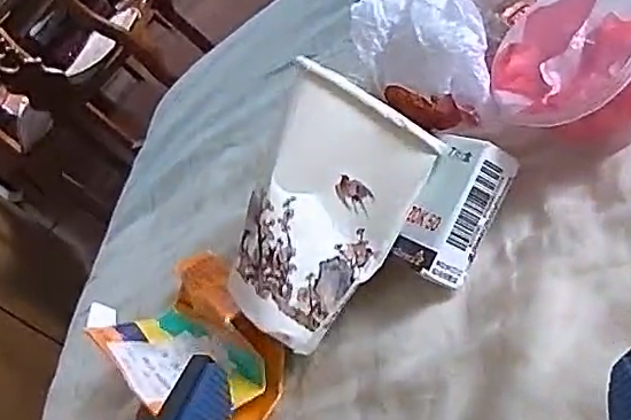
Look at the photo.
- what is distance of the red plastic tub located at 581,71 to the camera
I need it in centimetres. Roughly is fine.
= 21
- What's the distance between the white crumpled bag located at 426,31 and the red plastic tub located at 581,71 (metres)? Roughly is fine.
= 0.05
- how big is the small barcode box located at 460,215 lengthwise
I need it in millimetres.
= 46
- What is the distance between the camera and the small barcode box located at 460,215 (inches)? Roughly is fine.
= 8
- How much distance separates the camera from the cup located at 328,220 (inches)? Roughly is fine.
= 9
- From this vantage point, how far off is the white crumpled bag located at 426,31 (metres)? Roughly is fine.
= 0.22
